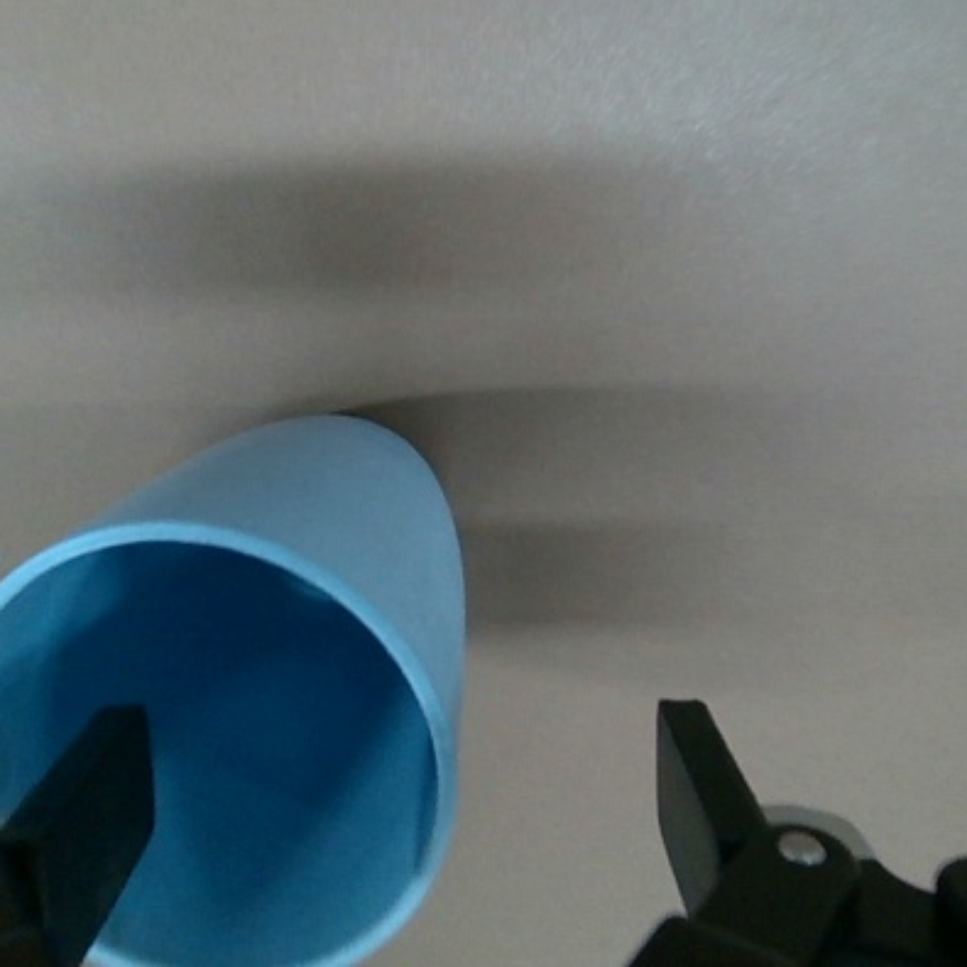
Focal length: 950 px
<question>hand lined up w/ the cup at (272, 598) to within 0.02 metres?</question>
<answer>nope</answer>
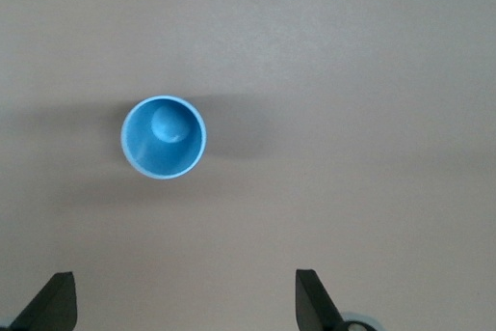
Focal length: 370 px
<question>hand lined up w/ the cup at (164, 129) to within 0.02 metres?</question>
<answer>nope</answer>
